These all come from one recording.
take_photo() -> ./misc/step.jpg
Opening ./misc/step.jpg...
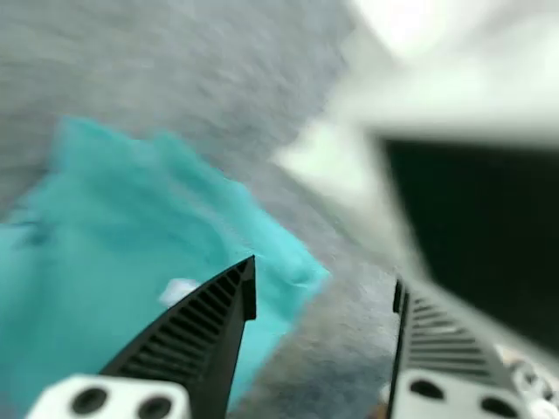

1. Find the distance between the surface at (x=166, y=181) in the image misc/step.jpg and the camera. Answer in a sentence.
The surface at (x=166, y=181) in the image misc/step.jpg appears at a camera distance of 22.6 cm.
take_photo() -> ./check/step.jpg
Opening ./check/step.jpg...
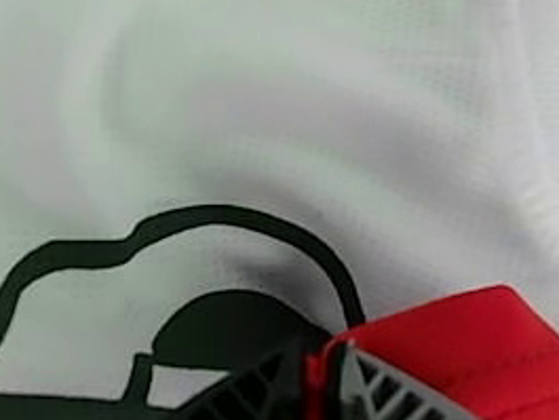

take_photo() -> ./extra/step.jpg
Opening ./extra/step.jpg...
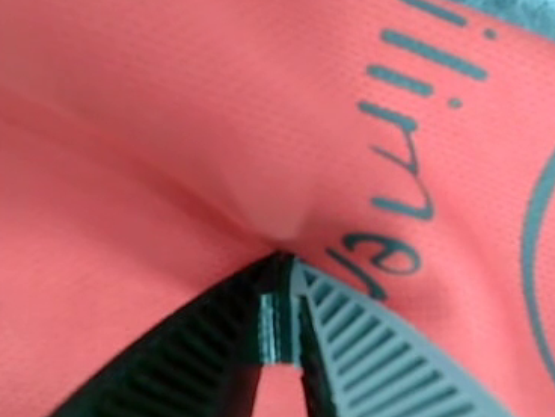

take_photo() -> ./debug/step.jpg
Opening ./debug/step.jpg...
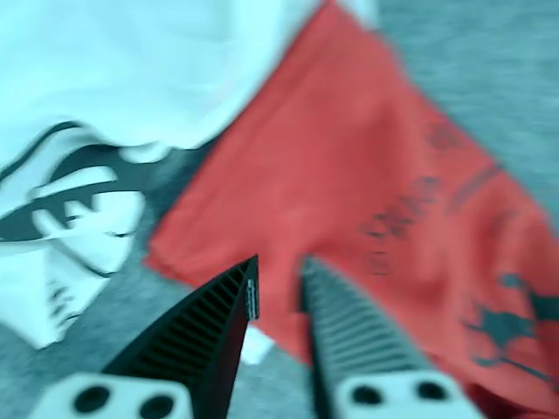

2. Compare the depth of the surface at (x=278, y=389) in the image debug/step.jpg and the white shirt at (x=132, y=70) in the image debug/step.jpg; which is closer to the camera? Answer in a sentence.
For the surface at (x=278, y=389) in the image debug/step.jpg versus the white shirt at (x=132, y=70) in the image debug/step.jpg, closer to the camera is the white shirt at (x=132, y=70) in the image debug/step.jpg.
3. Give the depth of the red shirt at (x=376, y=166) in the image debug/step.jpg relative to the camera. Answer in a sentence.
The camera sees the red shirt at (x=376, y=166) in the image debug/step.jpg at a depth of 18.9 cm.
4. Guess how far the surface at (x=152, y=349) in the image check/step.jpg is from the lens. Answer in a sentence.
The range from the camera to the surface at (x=152, y=349) in the image check/step.jpg is 14.2 cm.
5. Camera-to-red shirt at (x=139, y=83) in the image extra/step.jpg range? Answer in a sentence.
The red shirt at (x=139, y=83) in the image extra/step.jpg has a depth from the camera of 11.1 cm.
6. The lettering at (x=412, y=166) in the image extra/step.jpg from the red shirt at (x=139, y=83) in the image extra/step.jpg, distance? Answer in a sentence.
From the lettering at (x=412, y=166) in the image extra/step.jpg to the red shirt at (x=139, y=83) in the image extra/step.jpg it is 4.9 cm.
